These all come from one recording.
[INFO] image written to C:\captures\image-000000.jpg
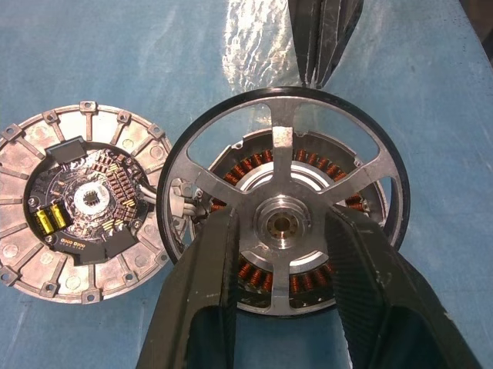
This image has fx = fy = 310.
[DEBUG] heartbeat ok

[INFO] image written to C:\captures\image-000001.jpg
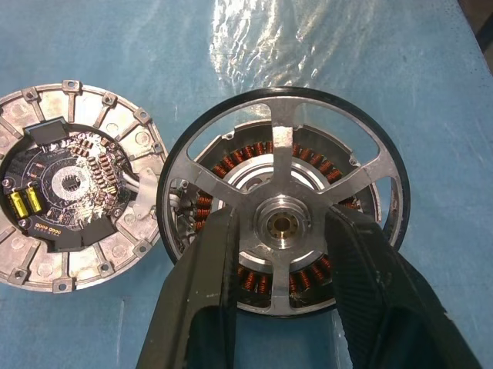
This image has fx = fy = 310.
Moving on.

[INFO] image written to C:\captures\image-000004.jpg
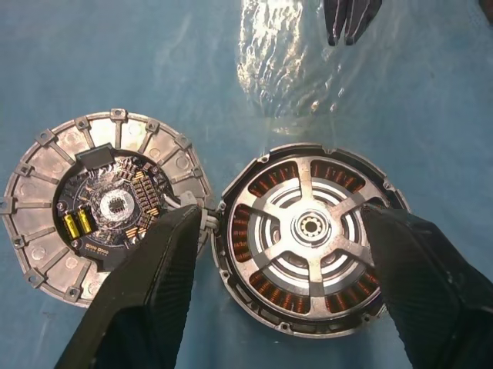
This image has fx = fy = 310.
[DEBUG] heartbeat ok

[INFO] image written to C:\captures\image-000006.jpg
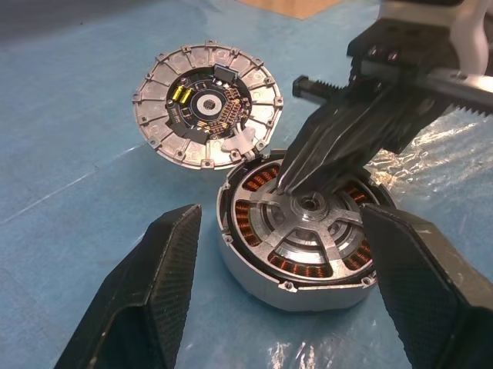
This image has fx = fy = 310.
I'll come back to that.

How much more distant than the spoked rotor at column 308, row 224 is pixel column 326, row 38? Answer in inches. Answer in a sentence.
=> In this image, pixel column 326, row 38 is behind the spoked rotor at column 308, row 224 by roughly 11.0 inches.
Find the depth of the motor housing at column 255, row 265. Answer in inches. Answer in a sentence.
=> Seen from the camera, the motor housing at column 255, row 265 lies at a depth of 5.7 inches.
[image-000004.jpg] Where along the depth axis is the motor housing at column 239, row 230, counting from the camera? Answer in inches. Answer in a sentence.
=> From where the picture was taken, the motor housing at column 239, row 230 is about 5.9 inches away.
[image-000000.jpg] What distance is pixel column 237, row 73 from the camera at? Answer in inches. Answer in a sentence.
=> The camera is separated from pixel column 237, row 73 by 9.2 inches.
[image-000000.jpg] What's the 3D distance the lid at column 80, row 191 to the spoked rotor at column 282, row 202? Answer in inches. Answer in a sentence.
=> The real-world distance between the lid at column 80, row 191 and the spoked rotor at column 282, row 202 is approximately 3.7 inches.
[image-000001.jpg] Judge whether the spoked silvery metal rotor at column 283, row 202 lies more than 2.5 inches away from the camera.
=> yes
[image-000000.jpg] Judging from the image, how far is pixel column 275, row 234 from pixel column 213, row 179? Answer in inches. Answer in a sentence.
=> The distance of pixel column 275, row 234 from pixel column 213, row 179 is about 1.2 inches.
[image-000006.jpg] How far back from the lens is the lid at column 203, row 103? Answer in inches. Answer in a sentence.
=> By my estimate, the lid at column 203, row 103 is 7.3 inches from the camera.
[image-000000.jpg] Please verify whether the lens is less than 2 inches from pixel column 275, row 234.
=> no
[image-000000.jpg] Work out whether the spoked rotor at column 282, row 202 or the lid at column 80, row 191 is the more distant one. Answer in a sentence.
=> Between the spoked rotor at column 282, row 202 and the lid at column 80, row 191, the one lying at greater depth is the lid.
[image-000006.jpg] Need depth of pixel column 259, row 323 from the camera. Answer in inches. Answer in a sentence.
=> Measured from the camera, pixel column 259, row 323 is 6.0 inches away.
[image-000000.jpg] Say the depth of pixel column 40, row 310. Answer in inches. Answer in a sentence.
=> The depth of pixel column 40, row 310 is 6.7 inches.
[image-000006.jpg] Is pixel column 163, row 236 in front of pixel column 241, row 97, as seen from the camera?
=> yes
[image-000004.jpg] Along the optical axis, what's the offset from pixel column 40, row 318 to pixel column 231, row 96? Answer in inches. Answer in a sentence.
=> The front-to-back separation from pixel column 40, row 318 back to pixel column 231, row 96 is 2.1 inches.
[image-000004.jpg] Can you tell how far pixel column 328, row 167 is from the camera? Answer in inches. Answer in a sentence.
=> The camera is separated from pixel column 328, row 167 by 6.1 inches.
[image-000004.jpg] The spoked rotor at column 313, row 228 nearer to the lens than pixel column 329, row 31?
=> no
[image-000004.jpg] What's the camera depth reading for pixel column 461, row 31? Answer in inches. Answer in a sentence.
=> Pixel column 461, row 31 is at a depth of 9.4 inches.
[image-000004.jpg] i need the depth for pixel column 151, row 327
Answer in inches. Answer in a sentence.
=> The z-distance from the camera to pixel column 151, row 327 is 2.5 inches.
